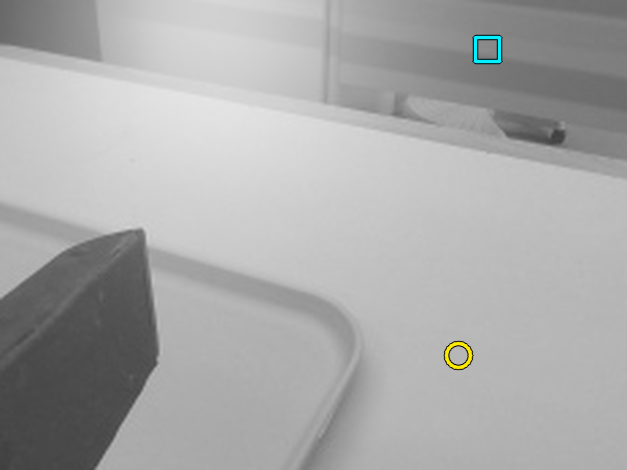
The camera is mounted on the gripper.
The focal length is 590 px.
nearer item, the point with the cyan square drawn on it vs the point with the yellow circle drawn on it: the point with the yellow circle drawn on it
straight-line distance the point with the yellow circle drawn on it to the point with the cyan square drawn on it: 1192 mm
